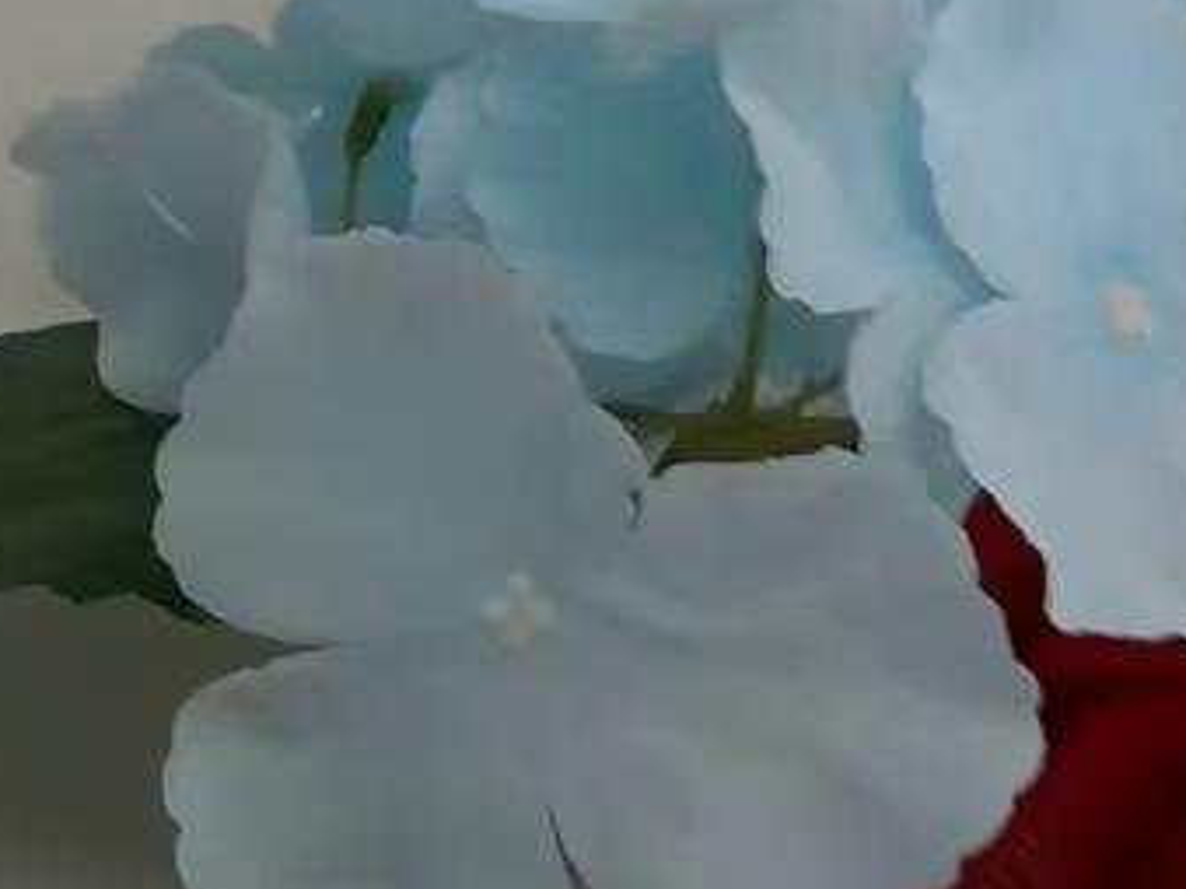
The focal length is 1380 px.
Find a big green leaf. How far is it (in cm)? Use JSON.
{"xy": [26, 456], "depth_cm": 12.8}
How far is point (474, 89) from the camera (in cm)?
11.8
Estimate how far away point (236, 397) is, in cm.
9.2
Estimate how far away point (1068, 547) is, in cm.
9.3
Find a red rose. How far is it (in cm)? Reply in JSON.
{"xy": [1156, 806], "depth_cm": 15.2}
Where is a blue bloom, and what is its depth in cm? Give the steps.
Location: (505, 652)
Opposite edges: (256, 630), (993, 609)
Size in the image = √((993 − 256)² + (630 − 609)²) = 737 px
True size ≈ 5.1 cm
Distance = focal length × true size ÷ size in the image = 1380 × 5.1 ÷ 737 = 9.5 cm
